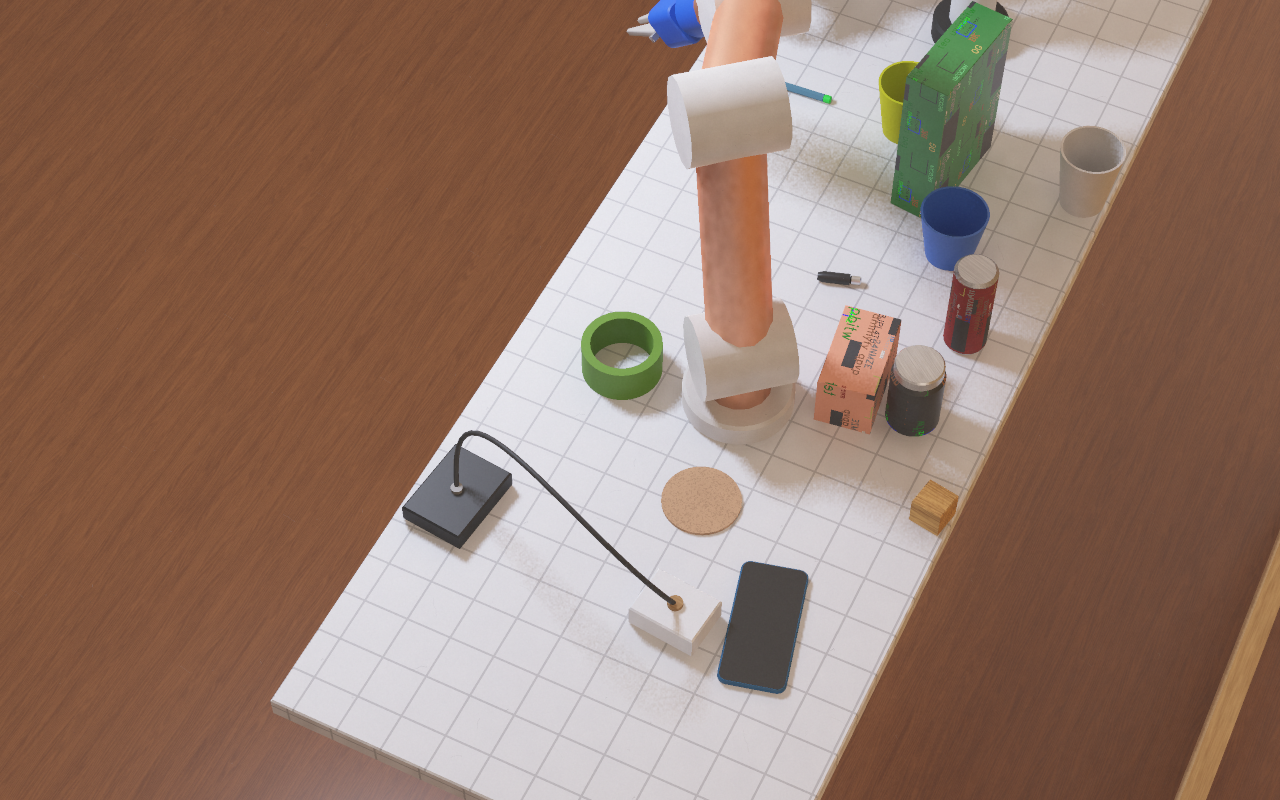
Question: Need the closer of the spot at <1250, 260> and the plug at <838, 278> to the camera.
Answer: plug at <838, 278>

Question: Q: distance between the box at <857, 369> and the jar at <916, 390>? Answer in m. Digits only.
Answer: 0.08

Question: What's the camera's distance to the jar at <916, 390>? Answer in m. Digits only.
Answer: 2.67

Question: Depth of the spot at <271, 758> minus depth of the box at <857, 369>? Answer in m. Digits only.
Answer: 0.84

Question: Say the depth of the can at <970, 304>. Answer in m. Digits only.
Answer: 2.74

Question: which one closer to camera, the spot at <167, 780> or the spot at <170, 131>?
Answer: spot at <167, 780>

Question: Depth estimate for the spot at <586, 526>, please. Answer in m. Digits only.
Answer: 2.50

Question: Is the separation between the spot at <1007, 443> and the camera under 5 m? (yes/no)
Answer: Yes

